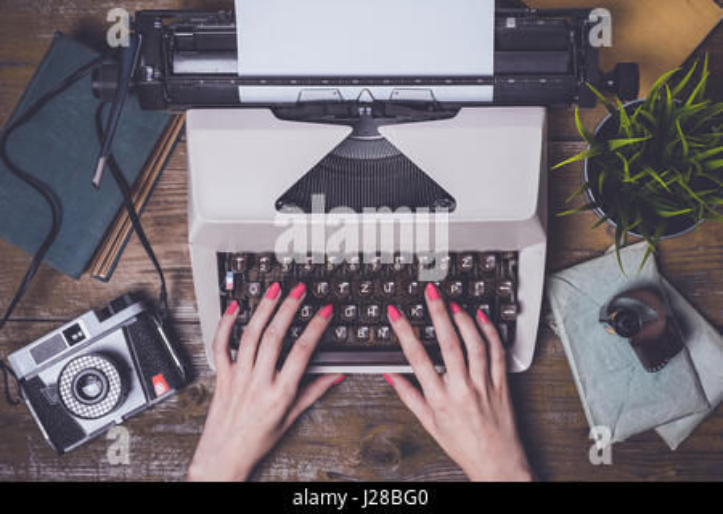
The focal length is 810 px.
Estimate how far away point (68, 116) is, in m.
0.634
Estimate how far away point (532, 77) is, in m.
0.545
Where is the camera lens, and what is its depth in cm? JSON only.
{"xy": [92, 386], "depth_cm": 64.1}
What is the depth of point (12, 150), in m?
0.631
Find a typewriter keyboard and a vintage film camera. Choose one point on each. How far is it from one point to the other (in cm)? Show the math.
Typewriter keyboard: at (373, 294), depth ≈ 62.5 cm
Vintage film camera: at (97, 373), depth ≈ 63.5 cm
Gap in the image plane ≈ 22.6 cm
Depth gap = 63.5 - 62.5 = 1.0 cm
Straight-line distance = sqrt(gap in the image plane^2 + depth gap^2) = sqrt(22.6^2 + 1.0^2) = 22.6 cm
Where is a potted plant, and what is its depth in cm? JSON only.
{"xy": [654, 161], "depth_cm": 56.4}
